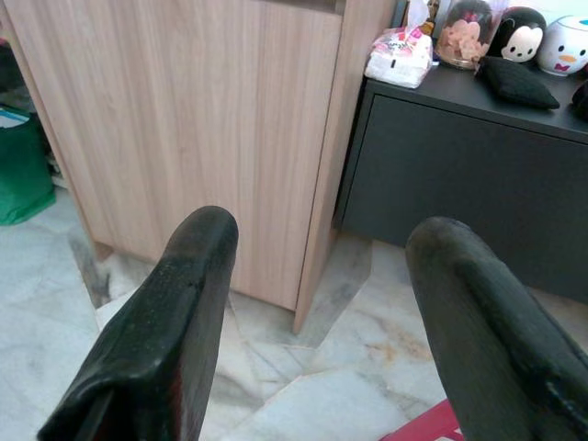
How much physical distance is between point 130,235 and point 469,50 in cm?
83.8

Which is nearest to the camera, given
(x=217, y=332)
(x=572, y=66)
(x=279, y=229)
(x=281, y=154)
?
(x=217, y=332)

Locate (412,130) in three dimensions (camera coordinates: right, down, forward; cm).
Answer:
(20.7, -15.9, 67.8)

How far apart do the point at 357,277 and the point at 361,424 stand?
1.306 ft

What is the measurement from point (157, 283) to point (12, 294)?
107.4cm

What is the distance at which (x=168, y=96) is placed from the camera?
594mm

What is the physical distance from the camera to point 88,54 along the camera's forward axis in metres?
0.591

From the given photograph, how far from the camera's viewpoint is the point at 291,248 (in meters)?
0.723

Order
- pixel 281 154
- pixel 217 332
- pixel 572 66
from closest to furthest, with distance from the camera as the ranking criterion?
pixel 217 332 → pixel 281 154 → pixel 572 66

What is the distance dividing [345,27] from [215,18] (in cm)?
17.5

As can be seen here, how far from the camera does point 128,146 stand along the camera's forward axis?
69.1cm

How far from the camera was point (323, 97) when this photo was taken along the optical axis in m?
0.512

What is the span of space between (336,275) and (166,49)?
72.5 centimetres

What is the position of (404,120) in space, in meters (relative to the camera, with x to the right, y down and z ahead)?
(0.192, -0.174, 0.671)

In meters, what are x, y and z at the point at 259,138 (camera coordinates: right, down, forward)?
(-0.059, -0.125, 0.588)

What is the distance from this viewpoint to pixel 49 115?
2.321ft

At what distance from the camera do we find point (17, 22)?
597mm

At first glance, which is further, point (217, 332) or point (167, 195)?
point (167, 195)

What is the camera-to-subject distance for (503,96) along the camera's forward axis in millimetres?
654

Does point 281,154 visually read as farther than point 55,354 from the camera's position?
No

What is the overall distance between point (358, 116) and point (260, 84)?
236 mm

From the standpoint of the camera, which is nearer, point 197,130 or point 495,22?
point 197,130

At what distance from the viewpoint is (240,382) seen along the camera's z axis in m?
0.800
